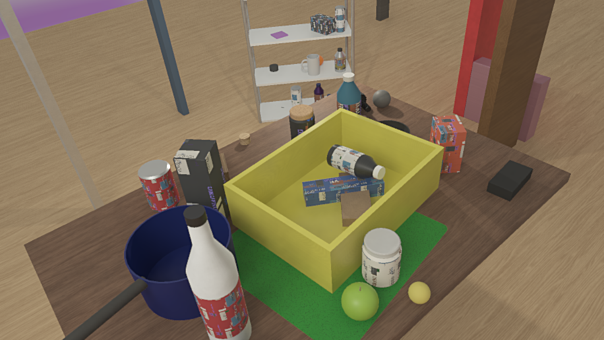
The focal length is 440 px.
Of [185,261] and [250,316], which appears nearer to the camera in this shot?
[250,316]

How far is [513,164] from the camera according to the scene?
108.0 centimetres

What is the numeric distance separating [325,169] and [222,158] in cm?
27.8

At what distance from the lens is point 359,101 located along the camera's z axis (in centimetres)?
122.0

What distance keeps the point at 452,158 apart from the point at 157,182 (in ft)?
2.326

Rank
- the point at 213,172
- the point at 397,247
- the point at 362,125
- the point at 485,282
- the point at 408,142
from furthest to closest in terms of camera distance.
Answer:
the point at 485,282, the point at 362,125, the point at 408,142, the point at 213,172, the point at 397,247

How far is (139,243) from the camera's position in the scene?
0.885m

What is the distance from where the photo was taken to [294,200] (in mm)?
1074

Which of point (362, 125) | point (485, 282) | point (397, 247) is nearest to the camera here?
point (397, 247)

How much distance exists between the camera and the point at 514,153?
45.74 inches

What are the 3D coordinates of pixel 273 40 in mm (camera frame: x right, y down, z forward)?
(-155, -698, 2402)

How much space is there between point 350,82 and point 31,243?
2.864 feet

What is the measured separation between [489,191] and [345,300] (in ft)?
1.588

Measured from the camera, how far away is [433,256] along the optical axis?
913 millimetres

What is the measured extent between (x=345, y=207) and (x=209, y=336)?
403 mm

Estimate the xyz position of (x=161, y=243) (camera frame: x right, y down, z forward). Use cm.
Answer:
(-29.8, 15.7, 94.1)

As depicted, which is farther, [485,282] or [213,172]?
[485,282]

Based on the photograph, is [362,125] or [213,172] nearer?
[213,172]

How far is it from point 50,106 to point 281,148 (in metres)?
1.174

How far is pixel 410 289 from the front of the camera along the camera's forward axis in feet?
2.679

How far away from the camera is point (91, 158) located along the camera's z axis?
2.518 metres

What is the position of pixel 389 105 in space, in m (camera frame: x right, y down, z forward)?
(0.277, -0.203, 1.400)

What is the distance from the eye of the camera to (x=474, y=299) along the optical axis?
1615 millimetres
